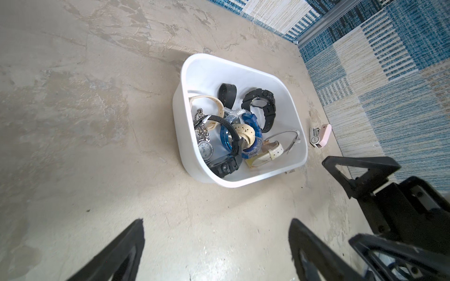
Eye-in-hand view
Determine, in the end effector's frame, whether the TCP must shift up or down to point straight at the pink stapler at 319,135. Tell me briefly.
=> You'd move down.
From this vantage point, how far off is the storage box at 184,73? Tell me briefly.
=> 7.0 inches from the camera.
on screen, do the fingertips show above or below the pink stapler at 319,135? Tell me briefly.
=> The fingertips appear below the pink stapler at 319,135 in the image.
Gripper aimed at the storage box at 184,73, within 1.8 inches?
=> No
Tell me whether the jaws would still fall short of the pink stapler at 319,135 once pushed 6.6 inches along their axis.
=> Yes
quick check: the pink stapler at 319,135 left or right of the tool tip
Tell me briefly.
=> Right, that's it.
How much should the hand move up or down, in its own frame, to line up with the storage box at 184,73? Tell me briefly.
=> Shift 2.6 inches up.
